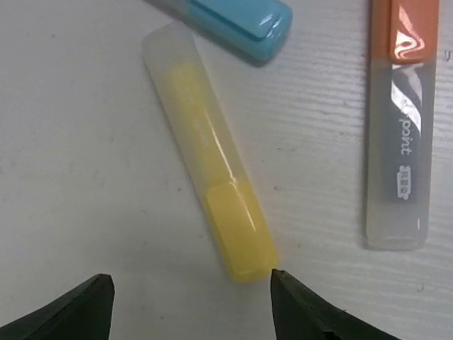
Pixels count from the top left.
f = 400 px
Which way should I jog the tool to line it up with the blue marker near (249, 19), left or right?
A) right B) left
A) right
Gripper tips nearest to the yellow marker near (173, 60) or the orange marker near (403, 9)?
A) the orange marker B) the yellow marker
B) the yellow marker
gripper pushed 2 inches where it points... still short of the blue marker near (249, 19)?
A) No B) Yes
B) Yes
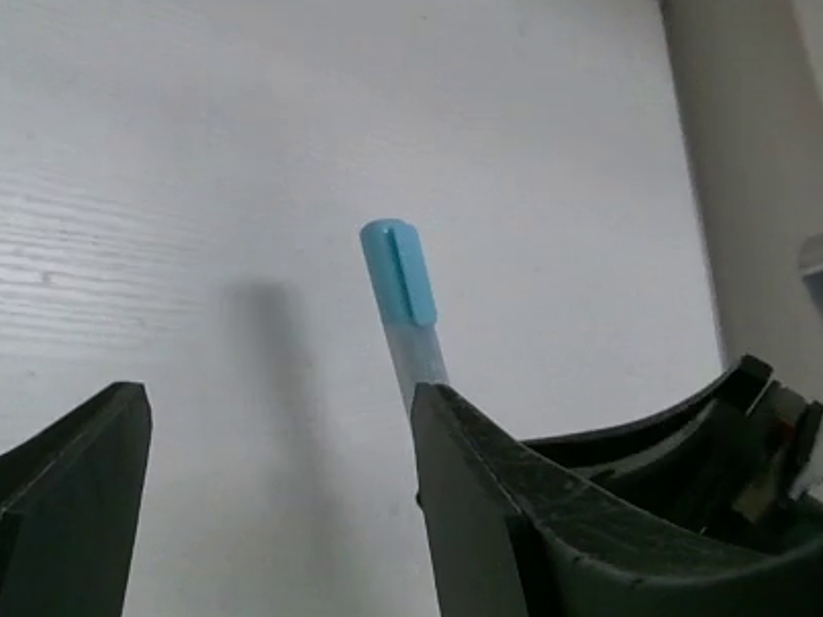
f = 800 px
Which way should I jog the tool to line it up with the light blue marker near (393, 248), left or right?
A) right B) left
A) right
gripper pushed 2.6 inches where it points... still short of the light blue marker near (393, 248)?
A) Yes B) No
A) Yes
